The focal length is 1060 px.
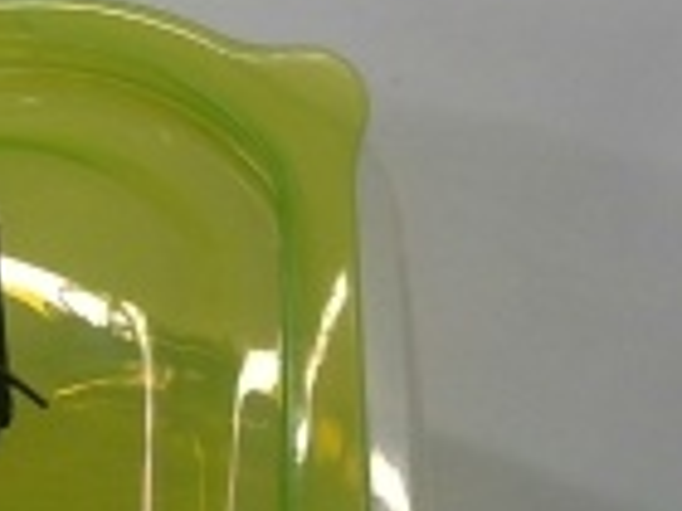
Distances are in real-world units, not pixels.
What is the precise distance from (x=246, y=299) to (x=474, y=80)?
0.06 meters

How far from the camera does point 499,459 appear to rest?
6.16 inches

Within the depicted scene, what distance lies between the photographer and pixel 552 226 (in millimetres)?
173

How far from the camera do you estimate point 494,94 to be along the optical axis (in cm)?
18.7

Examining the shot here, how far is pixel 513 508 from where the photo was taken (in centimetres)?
15.3

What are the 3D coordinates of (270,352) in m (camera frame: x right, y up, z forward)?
(-0.011, -0.015, 0.162)

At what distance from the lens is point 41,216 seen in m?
0.18

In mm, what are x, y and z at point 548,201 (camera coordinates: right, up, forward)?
(34, 9, 175)

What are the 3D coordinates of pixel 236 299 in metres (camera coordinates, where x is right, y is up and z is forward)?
(-0.016, -0.007, 0.167)

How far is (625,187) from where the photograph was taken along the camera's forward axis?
6.82 inches

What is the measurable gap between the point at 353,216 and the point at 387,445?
38 mm

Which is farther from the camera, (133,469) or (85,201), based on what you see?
(85,201)

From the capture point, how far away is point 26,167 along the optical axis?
0.600 feet

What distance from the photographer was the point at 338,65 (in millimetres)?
195

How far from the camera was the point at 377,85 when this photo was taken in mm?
192

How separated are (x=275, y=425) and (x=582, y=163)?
6.8cm

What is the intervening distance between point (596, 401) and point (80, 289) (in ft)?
0.27

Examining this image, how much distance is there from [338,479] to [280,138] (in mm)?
60
